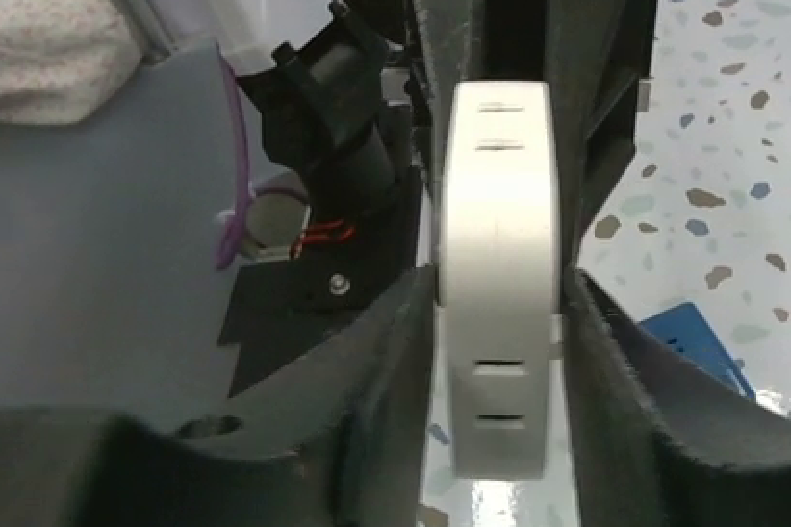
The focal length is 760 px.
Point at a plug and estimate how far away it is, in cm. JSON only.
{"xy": [499, 299], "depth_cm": 10.8}
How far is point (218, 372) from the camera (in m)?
0.472
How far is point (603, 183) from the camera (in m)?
0.196
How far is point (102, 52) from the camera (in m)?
0.705
